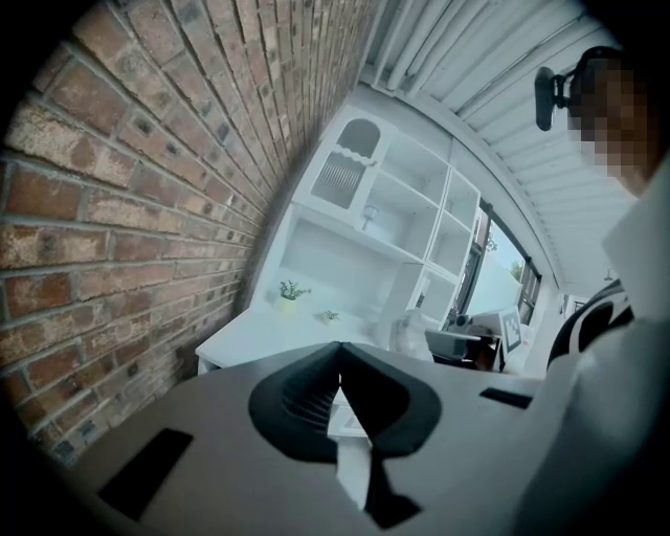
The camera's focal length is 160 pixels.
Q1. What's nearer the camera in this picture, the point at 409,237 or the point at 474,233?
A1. The point at 409,237 is in front.

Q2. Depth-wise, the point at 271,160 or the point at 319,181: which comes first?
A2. The point at 271,160 is closer.

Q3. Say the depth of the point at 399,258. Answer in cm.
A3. 84.9 centimeters.

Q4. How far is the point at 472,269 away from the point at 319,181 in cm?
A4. Roughly 196.7 centimeters in a straight line.

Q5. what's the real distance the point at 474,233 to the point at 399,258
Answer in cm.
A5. That's roughly 160.0 centimeters.

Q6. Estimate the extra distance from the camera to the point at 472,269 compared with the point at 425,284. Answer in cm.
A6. Something like 50.5 centimeters.

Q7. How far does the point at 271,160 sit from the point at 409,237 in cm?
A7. It comes to 84.4 centimeters.

